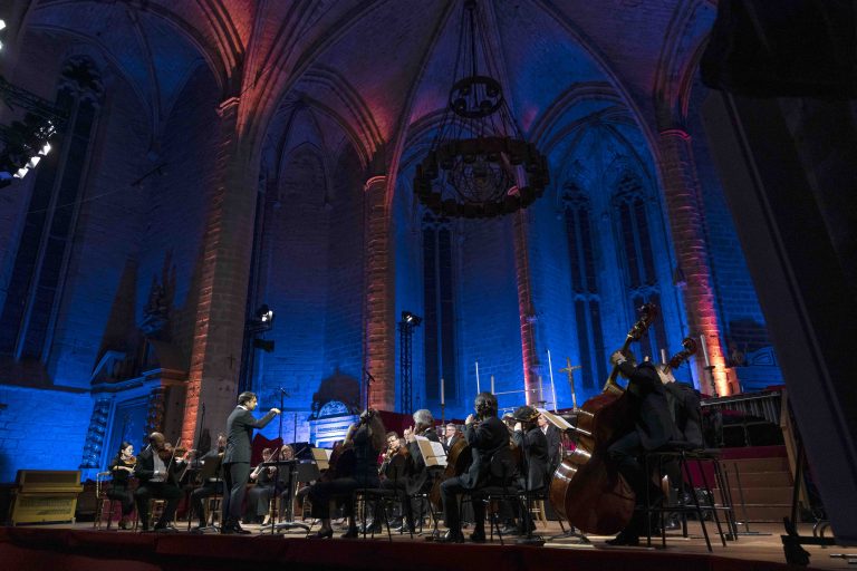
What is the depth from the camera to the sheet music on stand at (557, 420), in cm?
493.8
